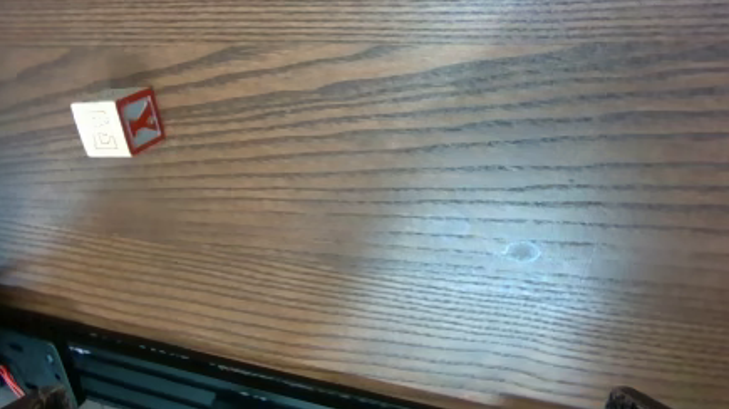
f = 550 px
Between the surface at (627, 81) and the surface at (302, 51), the one that lies farther from the camera is the surface at (302, 51).
The difference in camera distance, the surface at (312, 139) minus the surface at (654, 52), is 6.2 cm.
Depth comparison of the surface at (357, 386) and the surface at (346, 126): the farther is the surface at (357, 386).
The real-world distance between the surface at (346, 126) and the surface at (627, 81) is approximately 11.9 cm.
The depth at the surface at (471, 139) is 24.3 cm.
